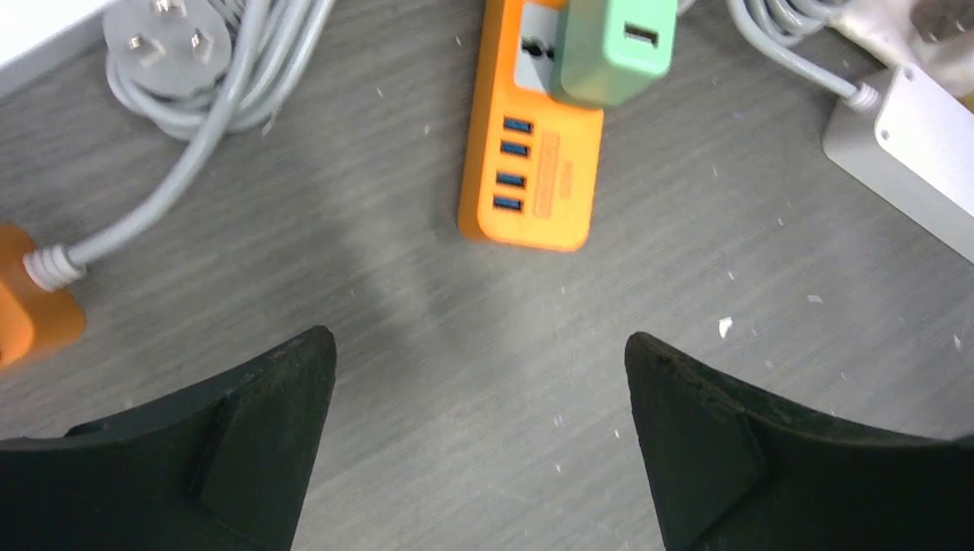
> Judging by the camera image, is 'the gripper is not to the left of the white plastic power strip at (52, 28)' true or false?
true
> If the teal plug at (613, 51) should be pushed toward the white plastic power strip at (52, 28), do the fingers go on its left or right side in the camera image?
right
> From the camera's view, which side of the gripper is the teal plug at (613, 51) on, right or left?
right
